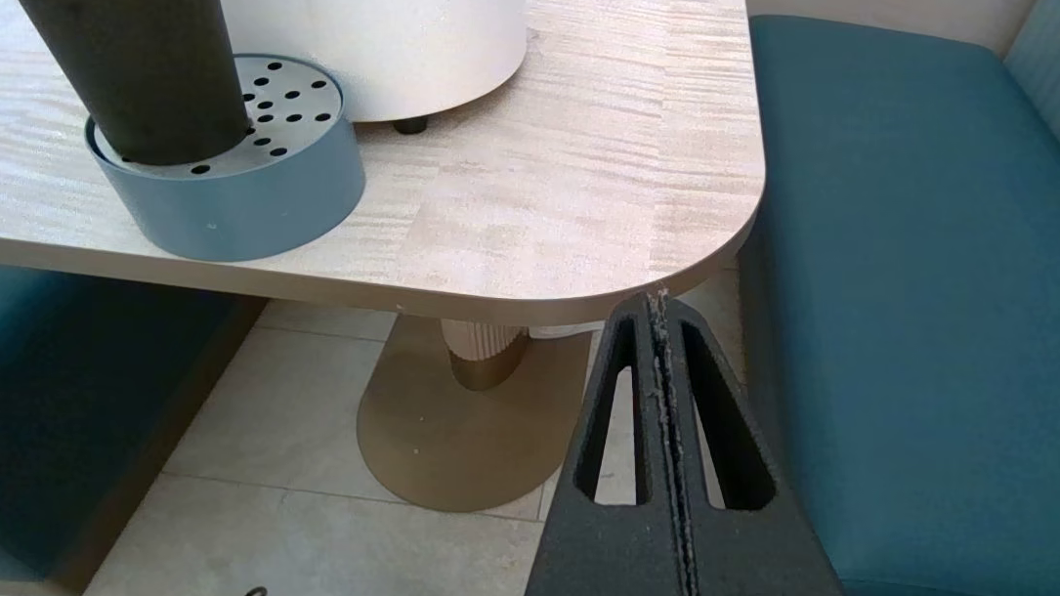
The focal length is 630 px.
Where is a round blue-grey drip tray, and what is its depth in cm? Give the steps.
Position in the image: (242, 205)
Opposite edges: (129, 210), (344, 118)
Span in pixels = √((344 − 129)² + (210 − 118)²) = 234 px
Real span ≈ 10.4 cm
Distance from the camera = focal length × real span / span in pixels = 630 × 10.4 / 234 = 28.0 cm
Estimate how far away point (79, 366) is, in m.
0.756
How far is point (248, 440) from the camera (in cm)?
99.4
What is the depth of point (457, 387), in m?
1.067
